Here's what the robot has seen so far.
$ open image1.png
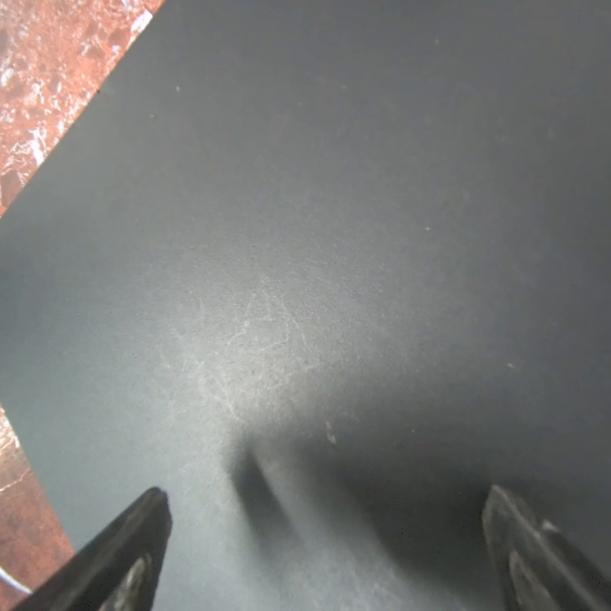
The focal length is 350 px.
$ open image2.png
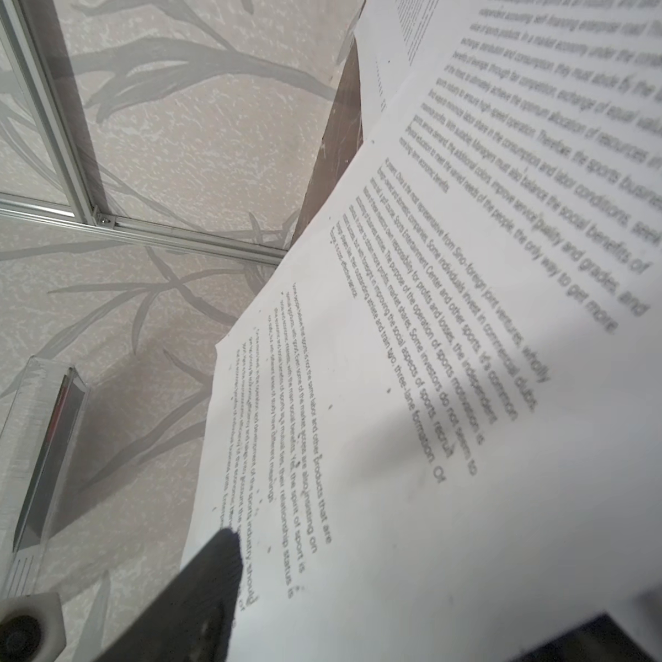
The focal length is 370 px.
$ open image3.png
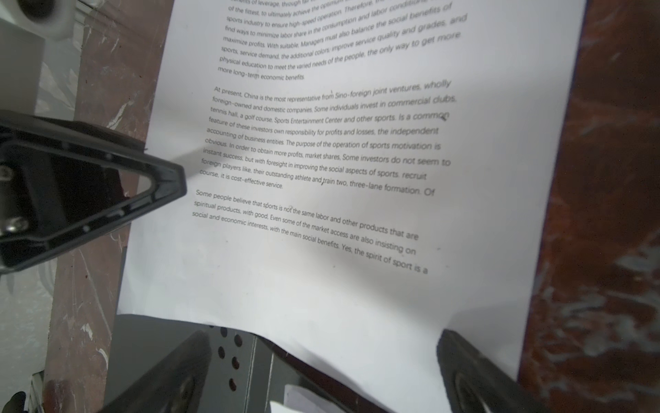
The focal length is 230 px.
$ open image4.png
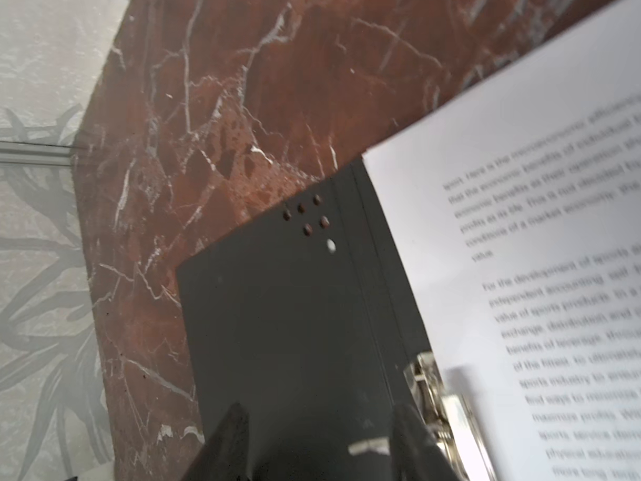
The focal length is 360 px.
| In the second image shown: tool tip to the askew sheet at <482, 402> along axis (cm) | 1.8 |
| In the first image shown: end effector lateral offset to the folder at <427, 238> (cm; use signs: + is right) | +3.3 |
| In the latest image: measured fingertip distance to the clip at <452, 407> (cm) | 10.1 |
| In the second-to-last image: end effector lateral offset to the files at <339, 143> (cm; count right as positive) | +1.2 |
